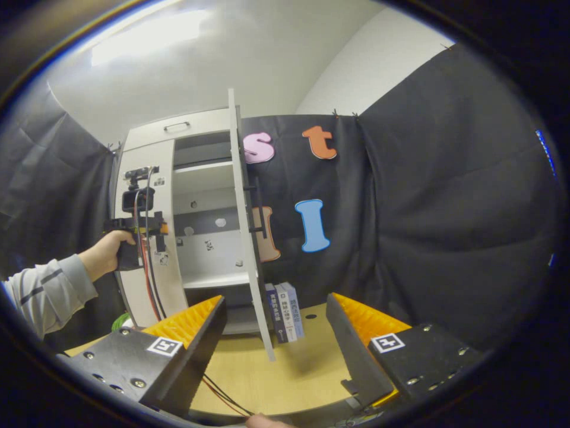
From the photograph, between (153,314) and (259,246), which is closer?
(153,314)

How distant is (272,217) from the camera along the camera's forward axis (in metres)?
0.98

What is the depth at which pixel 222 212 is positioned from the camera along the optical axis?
0.86 metres

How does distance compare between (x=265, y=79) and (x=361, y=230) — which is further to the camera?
(x=265, y=79)

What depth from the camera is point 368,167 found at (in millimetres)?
1059

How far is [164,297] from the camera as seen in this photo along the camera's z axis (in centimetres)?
48.3

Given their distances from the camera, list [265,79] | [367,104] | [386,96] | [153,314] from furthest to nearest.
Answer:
[265,79], [367,104], [386,96], [153,314]

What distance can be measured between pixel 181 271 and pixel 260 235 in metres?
0.45

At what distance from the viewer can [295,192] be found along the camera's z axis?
1.01 metres

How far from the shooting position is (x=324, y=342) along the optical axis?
58.8 cm

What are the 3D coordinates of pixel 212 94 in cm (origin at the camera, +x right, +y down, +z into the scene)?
(-85.9, -167.3, 176.9)

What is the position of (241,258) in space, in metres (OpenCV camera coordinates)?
(-0.199, 0.233, 0.835)

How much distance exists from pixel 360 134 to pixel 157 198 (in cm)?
123.8

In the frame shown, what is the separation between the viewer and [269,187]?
100.1 centimetres

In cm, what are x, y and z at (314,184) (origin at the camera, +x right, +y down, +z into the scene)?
(16.6, -18.4, 103.2)

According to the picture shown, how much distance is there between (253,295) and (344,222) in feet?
2.58

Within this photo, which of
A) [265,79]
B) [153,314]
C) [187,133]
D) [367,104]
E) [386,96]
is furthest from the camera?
[265,79]

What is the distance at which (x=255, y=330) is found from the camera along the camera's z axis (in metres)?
0.55

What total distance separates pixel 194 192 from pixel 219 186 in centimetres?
13.4

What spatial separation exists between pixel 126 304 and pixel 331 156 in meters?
1.30

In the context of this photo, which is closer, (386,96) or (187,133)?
(187,133)

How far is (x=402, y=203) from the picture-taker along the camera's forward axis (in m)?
0.84

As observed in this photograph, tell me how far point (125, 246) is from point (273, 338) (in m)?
0.65
